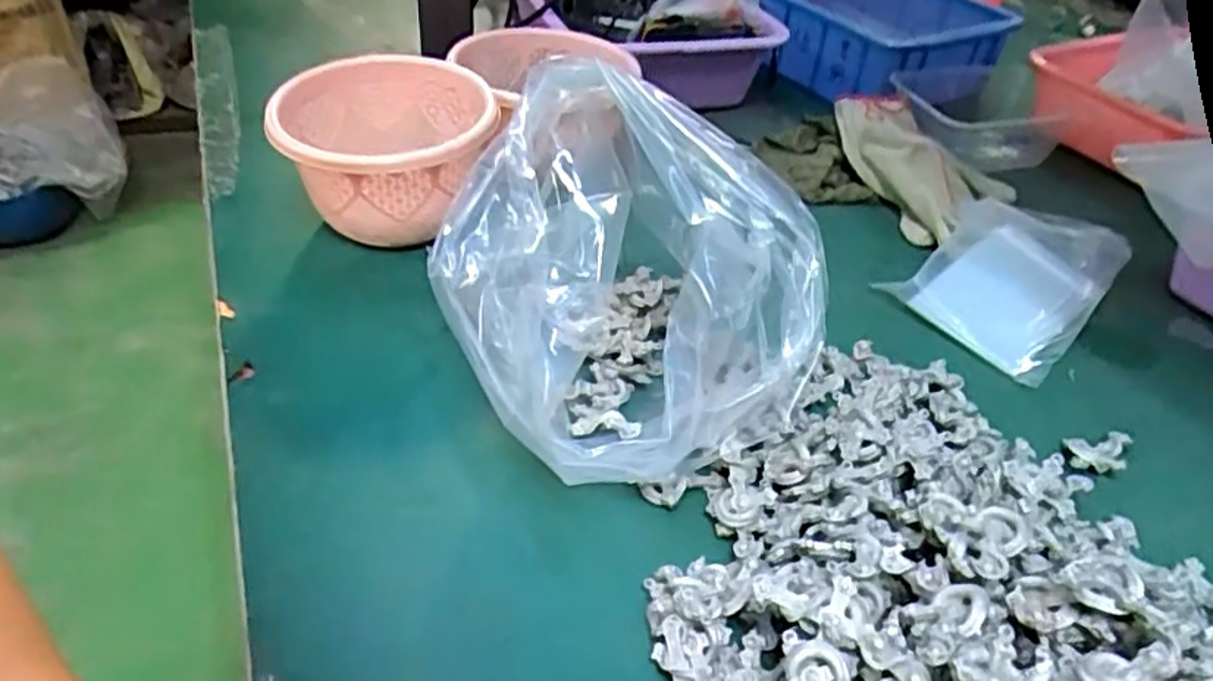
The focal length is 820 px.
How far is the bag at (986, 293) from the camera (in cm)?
58.0
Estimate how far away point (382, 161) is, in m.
0.524
